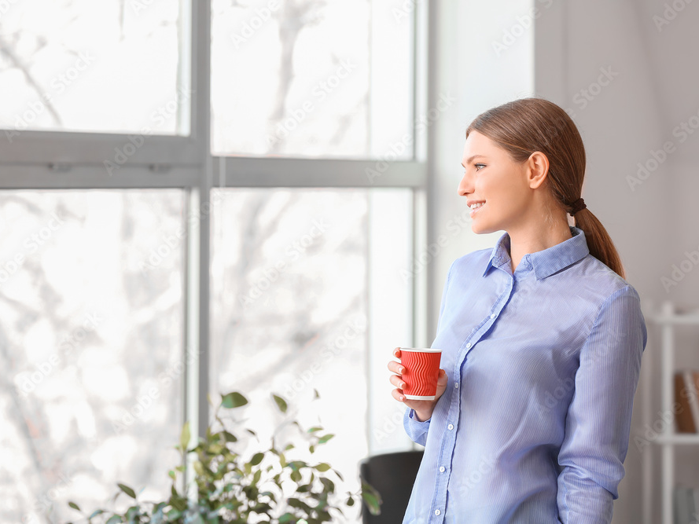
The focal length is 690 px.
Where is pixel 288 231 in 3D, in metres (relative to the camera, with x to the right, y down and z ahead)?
(-0.23, -0.11, 2.58)

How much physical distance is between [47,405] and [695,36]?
2829 millimetres

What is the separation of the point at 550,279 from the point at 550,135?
28 cm

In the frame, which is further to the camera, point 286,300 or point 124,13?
point 286,300

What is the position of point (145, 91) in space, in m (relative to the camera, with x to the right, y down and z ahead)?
(-0.66, -0.55, 2.24)

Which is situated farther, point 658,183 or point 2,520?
point 658,183

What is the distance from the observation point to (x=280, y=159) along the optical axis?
2.47 meters

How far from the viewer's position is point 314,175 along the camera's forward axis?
2.55 meters

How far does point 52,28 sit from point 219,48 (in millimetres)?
525

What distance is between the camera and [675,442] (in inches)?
103

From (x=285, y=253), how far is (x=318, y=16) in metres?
0.91

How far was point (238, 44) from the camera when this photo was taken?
2.40 m

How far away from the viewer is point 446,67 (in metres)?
2.75

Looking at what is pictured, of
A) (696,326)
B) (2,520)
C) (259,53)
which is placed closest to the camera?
(2,520)

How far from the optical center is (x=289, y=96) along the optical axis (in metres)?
2.56

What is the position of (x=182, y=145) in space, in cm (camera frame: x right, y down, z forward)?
(-55, -38, 226)

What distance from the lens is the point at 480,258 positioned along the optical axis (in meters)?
1.55

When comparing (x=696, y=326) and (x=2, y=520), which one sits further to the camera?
(x=696, y=326)

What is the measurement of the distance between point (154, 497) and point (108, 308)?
664mm

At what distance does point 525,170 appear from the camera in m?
1.35

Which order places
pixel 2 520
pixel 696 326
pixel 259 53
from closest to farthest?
pixel 2 520, pixel 259 53, pixel 696 326

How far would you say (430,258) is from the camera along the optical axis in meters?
2.85

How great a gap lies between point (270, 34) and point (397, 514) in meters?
1.71
